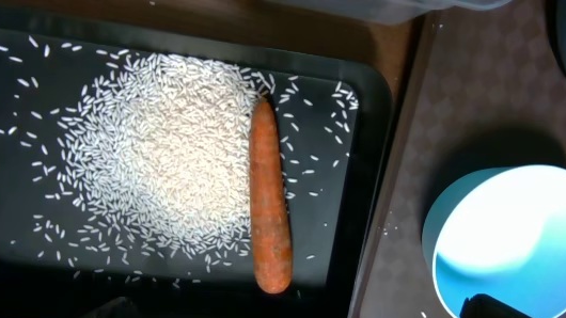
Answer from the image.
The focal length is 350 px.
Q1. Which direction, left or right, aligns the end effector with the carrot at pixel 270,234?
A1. Left

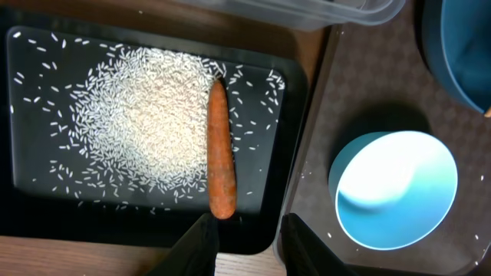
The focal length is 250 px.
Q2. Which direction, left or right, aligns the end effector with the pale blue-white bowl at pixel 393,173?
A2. Right

